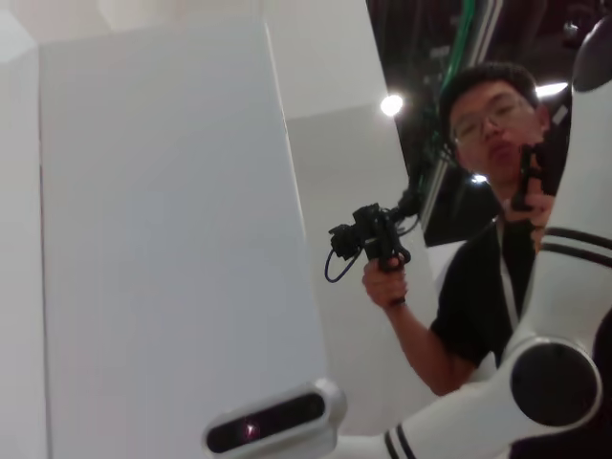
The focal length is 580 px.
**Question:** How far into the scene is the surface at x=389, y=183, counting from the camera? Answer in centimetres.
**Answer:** 206.1 centimetres

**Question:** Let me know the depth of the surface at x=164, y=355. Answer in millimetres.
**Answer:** 813 millimetres

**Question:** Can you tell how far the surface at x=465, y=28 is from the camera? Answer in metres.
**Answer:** 3.551 metres

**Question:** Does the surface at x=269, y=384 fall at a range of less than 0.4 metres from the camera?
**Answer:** no

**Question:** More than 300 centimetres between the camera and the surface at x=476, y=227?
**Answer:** yes

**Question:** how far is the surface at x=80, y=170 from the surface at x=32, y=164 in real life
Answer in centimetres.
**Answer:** 6.8 centimetres

